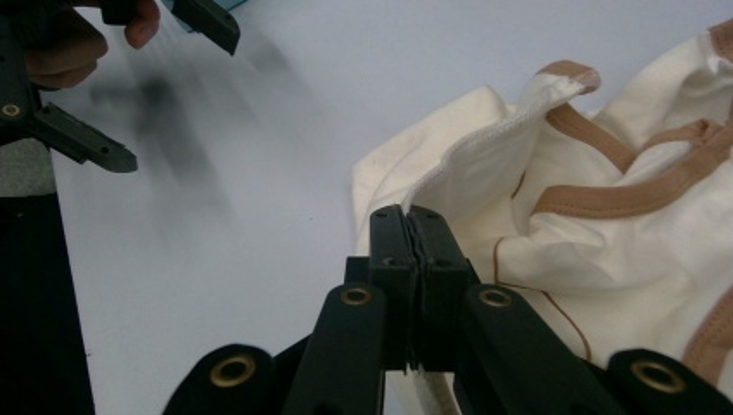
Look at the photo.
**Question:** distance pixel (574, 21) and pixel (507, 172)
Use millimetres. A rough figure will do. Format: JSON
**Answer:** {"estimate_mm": 146}

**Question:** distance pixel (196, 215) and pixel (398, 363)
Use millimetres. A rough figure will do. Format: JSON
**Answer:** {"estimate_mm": 175}

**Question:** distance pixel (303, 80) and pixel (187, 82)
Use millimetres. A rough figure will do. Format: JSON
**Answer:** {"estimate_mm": 94}

